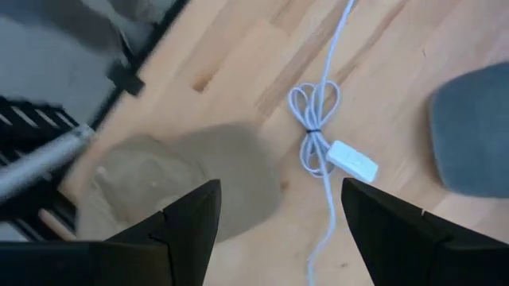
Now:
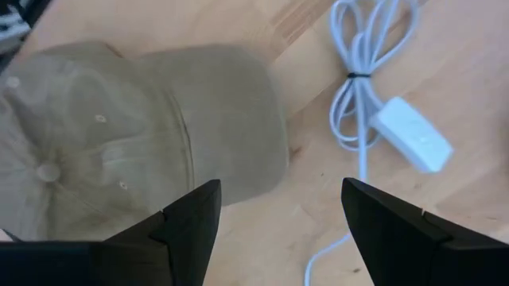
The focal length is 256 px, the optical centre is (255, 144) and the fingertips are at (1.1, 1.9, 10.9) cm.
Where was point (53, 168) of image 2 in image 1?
[125, 222]
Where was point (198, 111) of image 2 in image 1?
[217, 169]
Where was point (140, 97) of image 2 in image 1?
[178, 166]
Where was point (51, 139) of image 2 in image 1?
[125, 204]
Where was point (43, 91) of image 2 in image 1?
[120, 173]
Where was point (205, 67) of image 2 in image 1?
[218, 141]
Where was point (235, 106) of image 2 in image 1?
[240, 162]
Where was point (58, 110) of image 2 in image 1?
[128, 183]
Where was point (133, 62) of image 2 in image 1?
[170, 145]
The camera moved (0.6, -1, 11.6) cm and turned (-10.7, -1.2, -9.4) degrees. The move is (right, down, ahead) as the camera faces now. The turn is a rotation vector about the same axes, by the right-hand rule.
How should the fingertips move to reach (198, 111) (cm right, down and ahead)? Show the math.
Same point in image 1: (217, 169)
Lens distortion: small
Corrected for the turn = (217, 169) rotated by (10.7, 1.2, 9.4) degrees = (223, 115)
Disparity in x = 223 - 198 = 25 px
Pixels from centre = 223 - 255 = -32 px
Depth = (focal length * move right - pixels from centre * move ahead) / disparity = (256 * 0.6 - (-32) * 11.6) / 25 = (153.6 - (-371.2)) / 25 = 524.8 / 25 = 21.0 cm
Right of the camera = (x - centre x) * depth / focal length = (198 - 255) * 21.0 / 256 = -4.7 cm
Down from the camera = (y - centre y) * depth / focal length = (111 - 144) * 21.0 / 256 = -2.7 cm
Offset = (right, down, depth) - fingertips = (-4.7, -2.7, 21.0) - (1.1, 1.9, 10.9) = (-5.8, -4.6, 10.1) cm
Between the fingers? no
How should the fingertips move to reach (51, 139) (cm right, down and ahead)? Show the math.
Same point in image 1: (125, 204)
Lens distortion: small
Corrected for the turn = (125, 204) rotated by (10.7, 1.2, 9.4) degrees = (130, 134)
Disparity in x = 130 - 51 = 79 px
Pixels from centre = 130 - 255 = -125 px
Depth = (focal length * move right - pixels from centre * move ahead) / disparity = (256 * 0.6 - (-125) * 11.6) / 79 = (153.6 - (-1450)) / 79 = 1603.6 / 79 = 20.3 cm
Right of the camera ~ -16.4 cm
Down from the camera ~ -0.4 cm
Offset = (right, down, depth) - fingertips = (-16.4, -0.4, 20.3) - (1.1, 1.9, 10.9) = (-17.5, -2.3, 9.4) cm
Between the fingers? no
